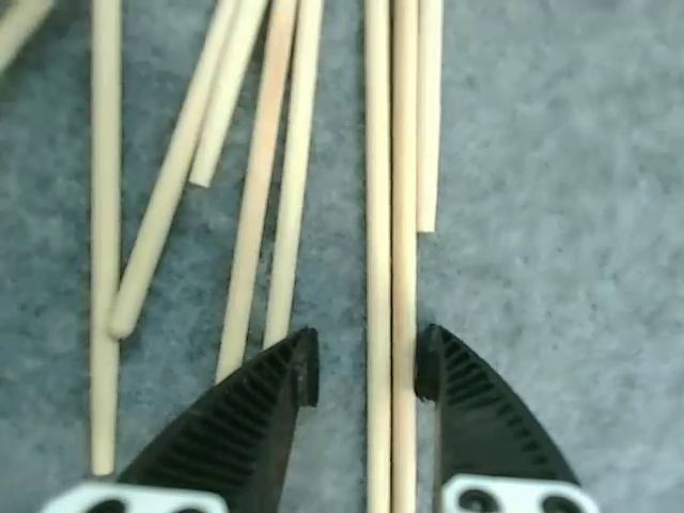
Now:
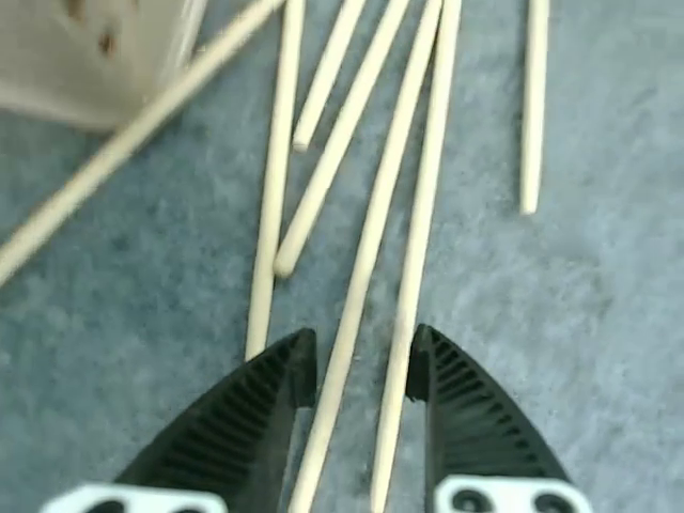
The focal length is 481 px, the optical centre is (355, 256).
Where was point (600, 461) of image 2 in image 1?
hidden
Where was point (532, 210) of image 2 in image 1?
[430, 227]
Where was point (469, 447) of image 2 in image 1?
on the gripper
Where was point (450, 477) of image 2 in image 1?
on the gripper
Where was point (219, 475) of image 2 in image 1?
on the gripper
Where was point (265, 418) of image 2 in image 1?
on the gripper
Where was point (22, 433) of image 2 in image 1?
out of view
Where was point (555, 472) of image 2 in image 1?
on the gripper
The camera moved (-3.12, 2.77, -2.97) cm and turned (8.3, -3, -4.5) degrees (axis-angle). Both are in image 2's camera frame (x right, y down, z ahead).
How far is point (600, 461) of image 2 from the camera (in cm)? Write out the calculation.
Match in image 1: hidden, so can't triangulate
Depth by eye ~ 14.5 cm
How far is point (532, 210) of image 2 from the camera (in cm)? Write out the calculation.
Match in image 1: (430, 227)
Lens distortion: small
Without the rotation = (430, 227) rotated by (-8.3, 3, 4.5) degrees = (456, 304)
Shift in y = 304 - 210 = 94 px
Pixels from centre = 304 - 256 = 48 px
Depth = (focal length * move down - pixels from centre * move ahead) / shift = (481 * 2.77 - 48 * (-2.97)) / 94 = (1332.37 - (-142.56)) / 94 = 1474.93 / 94 = 15.7 cm
